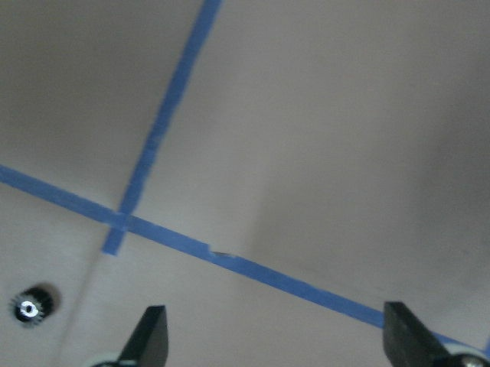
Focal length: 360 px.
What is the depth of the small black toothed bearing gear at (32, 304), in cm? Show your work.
True size ~ 2.6 cm
Edges: (17, 319), (47, 292)
Size in the image = sqrt((47 - 17)**2 + (319 - 292)**2) = 40 px
Depth = focal length * true size / size in the image = 360 * 2.6 / 40 = 23.4 cm
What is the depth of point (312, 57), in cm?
20.4
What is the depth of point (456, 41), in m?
0.204
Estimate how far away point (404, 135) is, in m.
0.208
